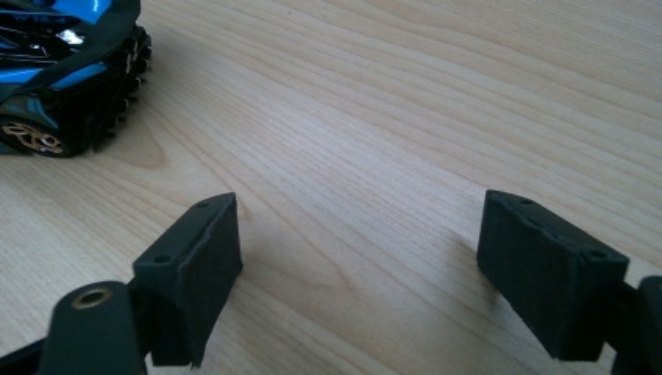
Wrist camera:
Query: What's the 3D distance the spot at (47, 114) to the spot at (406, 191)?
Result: 11.8 centimeters
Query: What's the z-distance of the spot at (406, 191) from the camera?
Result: 11.9 centimeters
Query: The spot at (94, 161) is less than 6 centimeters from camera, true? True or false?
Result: False
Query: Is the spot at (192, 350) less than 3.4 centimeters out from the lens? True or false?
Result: False
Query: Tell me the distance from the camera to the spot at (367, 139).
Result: 13.0 centimeters
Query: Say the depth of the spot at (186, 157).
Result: 12.6 centimeters
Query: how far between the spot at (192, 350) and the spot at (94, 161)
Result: 9.6 centimeters
